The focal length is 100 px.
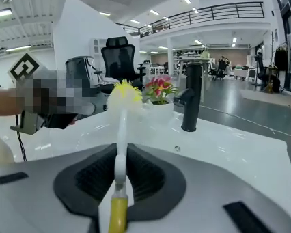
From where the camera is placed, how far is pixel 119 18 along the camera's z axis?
3.726 m

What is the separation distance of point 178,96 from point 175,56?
581.2 centimetres

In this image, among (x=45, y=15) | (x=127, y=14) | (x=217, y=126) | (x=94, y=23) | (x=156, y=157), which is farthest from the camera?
(x=127, y=14)

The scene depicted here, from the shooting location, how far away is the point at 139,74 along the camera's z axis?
1.424m

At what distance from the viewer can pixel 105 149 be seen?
0.306ft

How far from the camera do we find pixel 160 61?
5.440m

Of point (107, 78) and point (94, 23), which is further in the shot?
point (94, 23)

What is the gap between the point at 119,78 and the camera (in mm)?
1396

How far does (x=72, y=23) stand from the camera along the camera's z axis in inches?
69.26

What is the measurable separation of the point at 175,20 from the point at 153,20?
1306mm

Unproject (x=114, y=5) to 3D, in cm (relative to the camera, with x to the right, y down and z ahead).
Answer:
(-120.5, -508.5, 292.4)

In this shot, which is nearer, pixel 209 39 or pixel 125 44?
pixel 125 44

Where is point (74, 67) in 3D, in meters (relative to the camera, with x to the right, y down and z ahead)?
(-1.742, -1.153, 1.946)

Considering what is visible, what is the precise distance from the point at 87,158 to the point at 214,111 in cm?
201.0

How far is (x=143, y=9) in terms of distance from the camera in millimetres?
3346

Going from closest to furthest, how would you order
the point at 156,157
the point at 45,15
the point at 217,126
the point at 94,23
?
the point at 156,157
the point at 217,126
the point at 45,15
the point at 94,23

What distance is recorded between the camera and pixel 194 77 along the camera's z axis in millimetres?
241

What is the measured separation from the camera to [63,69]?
206.8 centimetres

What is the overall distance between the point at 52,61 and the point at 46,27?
1.283 m

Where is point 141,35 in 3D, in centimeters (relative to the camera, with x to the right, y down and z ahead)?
(-3.6, -493.2, 512.2)

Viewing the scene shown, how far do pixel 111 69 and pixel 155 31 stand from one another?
547.8 centimetres

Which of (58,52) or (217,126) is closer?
(217,126)

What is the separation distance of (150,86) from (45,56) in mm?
4741
